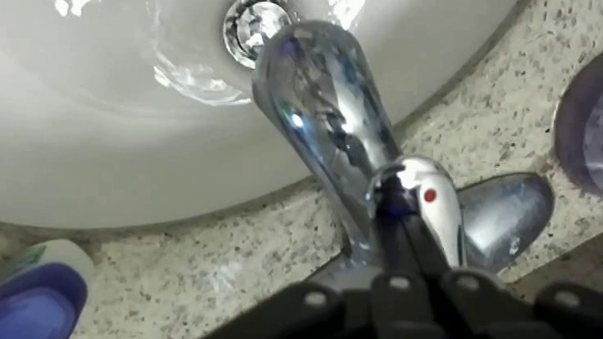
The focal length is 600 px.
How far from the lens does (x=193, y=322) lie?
30.3 centimetres

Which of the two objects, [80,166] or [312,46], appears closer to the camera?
[312,46]

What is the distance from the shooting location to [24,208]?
28.9 centimetres

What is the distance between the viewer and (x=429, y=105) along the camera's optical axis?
0.949 feet

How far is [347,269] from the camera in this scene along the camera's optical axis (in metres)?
0.29

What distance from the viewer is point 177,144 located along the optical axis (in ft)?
0.98

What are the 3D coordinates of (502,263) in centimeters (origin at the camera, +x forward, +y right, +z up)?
(30.1, 10.0, -4.7)

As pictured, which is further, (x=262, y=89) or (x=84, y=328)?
(x=84, y=328)

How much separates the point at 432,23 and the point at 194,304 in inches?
7.18

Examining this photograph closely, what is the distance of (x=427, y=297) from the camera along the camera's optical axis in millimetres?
122

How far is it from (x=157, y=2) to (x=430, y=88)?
0.14 metres

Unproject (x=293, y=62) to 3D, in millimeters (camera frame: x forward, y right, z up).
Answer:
(210, -3, 37)

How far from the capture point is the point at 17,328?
23.0cm

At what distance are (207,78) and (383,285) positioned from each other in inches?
7.93

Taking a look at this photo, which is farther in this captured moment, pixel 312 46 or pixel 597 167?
pixel 597 167

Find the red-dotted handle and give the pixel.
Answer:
[445, 211]

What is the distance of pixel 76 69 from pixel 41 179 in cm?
5.6

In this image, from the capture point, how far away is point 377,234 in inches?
6.20
